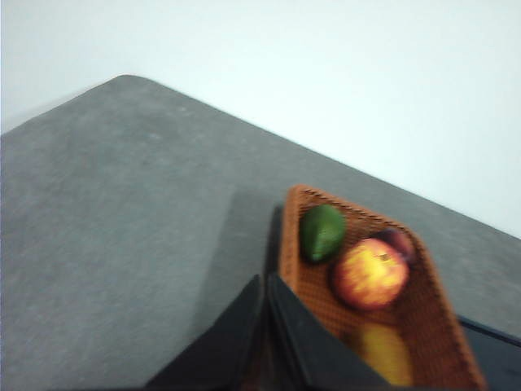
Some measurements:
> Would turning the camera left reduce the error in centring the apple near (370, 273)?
no
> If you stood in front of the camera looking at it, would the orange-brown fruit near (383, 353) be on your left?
yes
